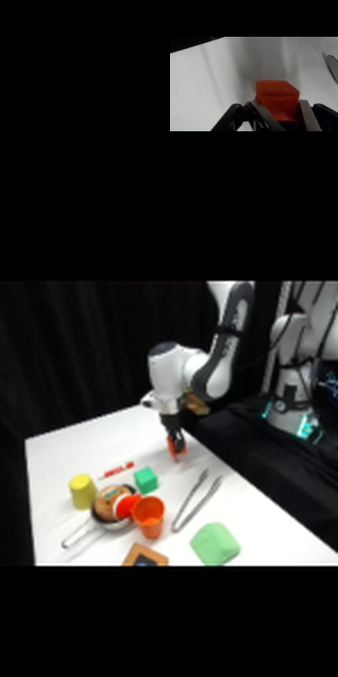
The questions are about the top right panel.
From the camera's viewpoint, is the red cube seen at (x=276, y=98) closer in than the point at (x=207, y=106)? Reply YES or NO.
YES.

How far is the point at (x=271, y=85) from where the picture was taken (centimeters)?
14.2 cm.

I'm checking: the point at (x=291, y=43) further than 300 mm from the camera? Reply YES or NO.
NO.

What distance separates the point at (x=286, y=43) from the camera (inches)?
7.4 in.

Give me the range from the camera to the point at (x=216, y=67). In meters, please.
0.203 m.

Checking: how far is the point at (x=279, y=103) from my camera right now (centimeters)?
11.5 cm.

